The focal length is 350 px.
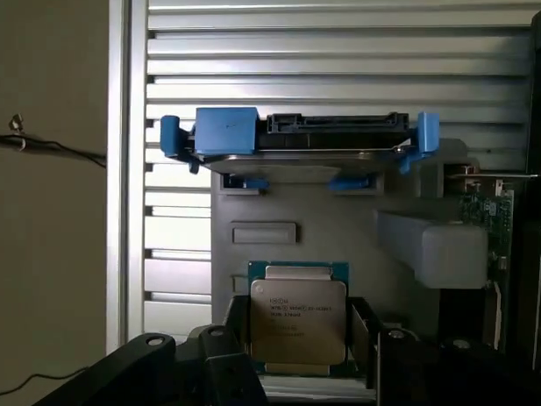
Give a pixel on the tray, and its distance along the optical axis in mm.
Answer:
(341, 225), 292 mm

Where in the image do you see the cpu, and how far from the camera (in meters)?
(297,321), 0.142 meters

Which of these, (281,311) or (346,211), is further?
(346,211)

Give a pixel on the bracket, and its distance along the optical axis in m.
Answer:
[225, 131], 0.144 m

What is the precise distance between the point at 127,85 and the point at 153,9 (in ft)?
0.232

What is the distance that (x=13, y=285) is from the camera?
122.8 cm

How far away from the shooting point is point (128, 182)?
319 millimetres

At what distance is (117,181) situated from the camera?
31.2 cm

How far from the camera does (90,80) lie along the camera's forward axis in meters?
1.169

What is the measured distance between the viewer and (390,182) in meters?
0.287

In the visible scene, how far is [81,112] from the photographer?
1176 millimetres

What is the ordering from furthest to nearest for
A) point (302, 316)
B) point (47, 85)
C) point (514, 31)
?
1. point (47, 85)
2. point (514, 31)
3. point (302, 316)

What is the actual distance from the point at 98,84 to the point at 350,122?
1246mm

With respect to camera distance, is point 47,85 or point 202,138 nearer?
point 202,138

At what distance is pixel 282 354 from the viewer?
0.141m

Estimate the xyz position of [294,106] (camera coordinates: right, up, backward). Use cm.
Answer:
(2.1, 8.4, -30.2)

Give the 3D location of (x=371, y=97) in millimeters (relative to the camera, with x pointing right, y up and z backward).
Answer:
(86, 90, -296)

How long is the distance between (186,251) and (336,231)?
0.134m

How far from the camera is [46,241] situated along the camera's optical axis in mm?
1207

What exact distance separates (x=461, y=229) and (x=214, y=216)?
19.9 cm
